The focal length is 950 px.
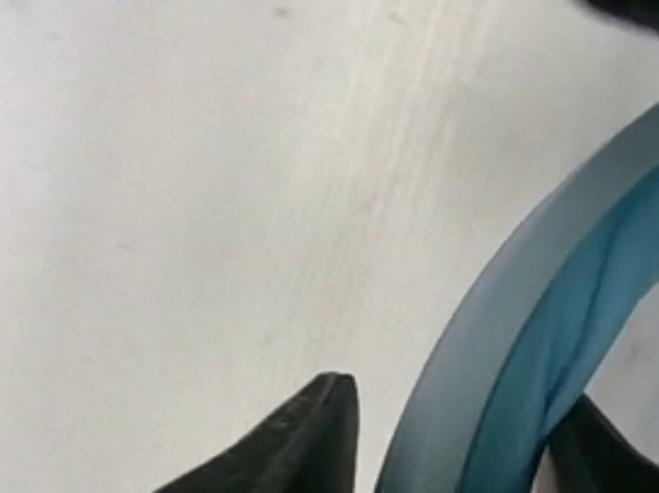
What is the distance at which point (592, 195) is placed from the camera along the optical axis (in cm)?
11.2

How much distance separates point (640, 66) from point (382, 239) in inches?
4.14

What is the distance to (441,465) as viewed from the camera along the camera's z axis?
10.3cm

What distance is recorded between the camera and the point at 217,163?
337 mm

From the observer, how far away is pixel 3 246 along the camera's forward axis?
13.79 inches

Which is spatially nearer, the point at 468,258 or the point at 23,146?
the point at 468,258

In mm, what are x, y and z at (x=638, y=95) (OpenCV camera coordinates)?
(104, -51, 312)

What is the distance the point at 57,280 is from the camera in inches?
13.68

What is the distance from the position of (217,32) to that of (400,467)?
251 mm

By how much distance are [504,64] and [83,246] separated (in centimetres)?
15.8

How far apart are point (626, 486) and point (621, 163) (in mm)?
41

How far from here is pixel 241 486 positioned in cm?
9.8

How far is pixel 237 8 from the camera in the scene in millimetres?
334

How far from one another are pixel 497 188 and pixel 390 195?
0.037m

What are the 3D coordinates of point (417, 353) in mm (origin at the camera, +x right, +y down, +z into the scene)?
(31, 37, 327)

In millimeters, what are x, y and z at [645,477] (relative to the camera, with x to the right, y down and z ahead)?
(33, 24, 94)

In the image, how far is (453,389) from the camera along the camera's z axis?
106 mm

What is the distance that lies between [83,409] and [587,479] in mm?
279

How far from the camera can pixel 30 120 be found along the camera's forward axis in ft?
1.139

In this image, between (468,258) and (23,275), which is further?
(23,275)
